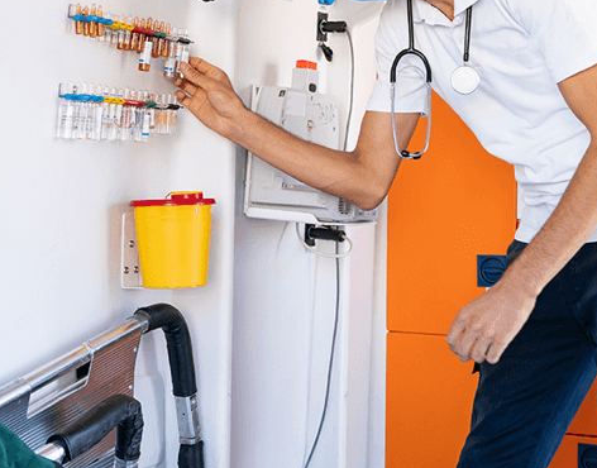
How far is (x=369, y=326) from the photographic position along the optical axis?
10.9 ft

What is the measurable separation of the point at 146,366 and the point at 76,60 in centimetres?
80

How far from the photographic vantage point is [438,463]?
9.10ft

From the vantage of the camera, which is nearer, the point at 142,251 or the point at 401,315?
the point at 142,251

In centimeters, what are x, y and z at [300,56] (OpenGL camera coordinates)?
(1, 55, -287)

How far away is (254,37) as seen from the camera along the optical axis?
2.67 metres

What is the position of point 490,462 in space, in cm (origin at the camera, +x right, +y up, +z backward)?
(44, -52, -215)

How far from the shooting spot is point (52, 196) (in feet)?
6.98

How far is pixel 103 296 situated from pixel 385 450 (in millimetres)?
1139

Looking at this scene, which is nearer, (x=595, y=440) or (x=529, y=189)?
(x=529, y=189)

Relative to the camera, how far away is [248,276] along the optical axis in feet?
9.08

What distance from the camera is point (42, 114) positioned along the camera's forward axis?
2.08 metres

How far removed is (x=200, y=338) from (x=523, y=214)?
35.5 inches

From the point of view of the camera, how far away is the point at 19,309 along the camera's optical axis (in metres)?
2.08

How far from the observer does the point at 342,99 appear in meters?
3.08

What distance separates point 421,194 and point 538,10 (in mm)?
939

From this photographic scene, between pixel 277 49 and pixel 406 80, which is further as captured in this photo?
pixel 277 49

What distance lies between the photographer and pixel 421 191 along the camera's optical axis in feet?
9.05

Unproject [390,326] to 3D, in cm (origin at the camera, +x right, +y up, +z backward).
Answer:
(28, -28, -285)

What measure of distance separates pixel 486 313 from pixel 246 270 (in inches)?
42.9

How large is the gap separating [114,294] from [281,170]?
516 mm
